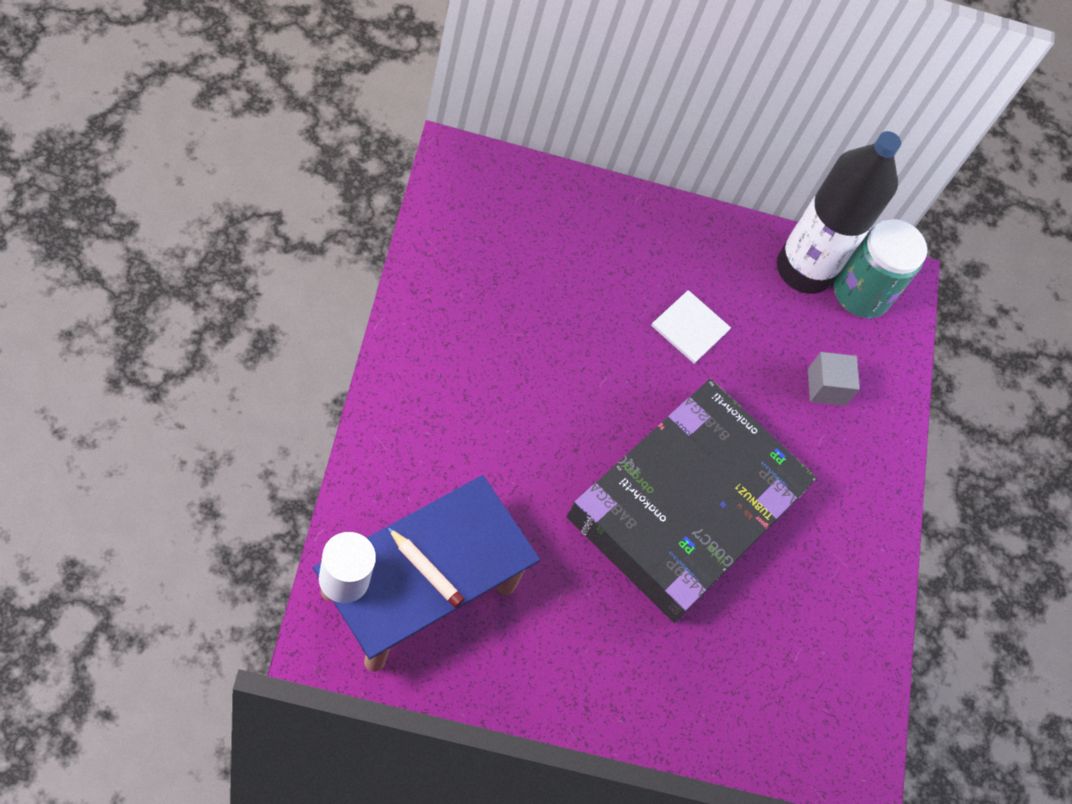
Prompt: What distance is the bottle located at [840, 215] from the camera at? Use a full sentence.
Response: Relative to the camera, the bottle located at [840, 215] sits at a depth of 1.97 meters.

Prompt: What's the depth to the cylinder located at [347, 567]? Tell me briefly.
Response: The depth of the cylinder located at [347, 567] is 1.65 meters.

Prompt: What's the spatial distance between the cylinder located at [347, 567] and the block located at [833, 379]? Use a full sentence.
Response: Measured point to point, the cylinder located at [347, 567] and the block located at [833, 379] are 0.75 meters apart.

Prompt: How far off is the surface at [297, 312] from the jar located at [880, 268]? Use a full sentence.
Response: The distance separating the jar located at [880, 268] and the surface at [297, 312] is roughly 1.36 meters.

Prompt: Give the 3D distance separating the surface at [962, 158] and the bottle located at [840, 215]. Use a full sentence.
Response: As the crow flies, the surface at [962, 158] to the bottle located at [840, 215] is 0.39 meters.

